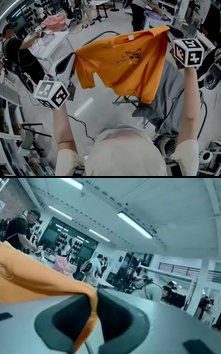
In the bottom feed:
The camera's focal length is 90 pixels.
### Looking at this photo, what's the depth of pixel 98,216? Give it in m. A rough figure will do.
3.1m.

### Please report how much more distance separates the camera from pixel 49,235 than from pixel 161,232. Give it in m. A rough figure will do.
1.4m.

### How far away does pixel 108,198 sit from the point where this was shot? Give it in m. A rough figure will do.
1.9m.

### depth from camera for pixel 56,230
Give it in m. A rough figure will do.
4.0m.

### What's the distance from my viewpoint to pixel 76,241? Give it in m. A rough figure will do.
4.5m.

